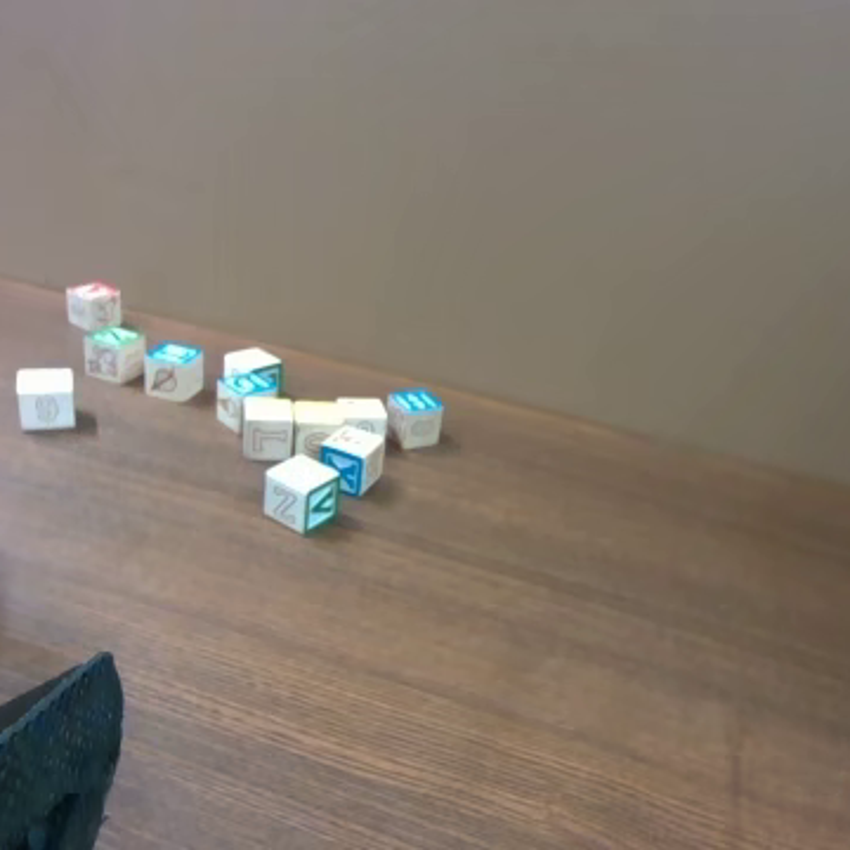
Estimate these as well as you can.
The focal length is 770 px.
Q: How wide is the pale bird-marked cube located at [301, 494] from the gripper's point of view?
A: 40mm
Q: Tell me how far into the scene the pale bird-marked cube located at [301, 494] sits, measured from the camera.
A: 419mm
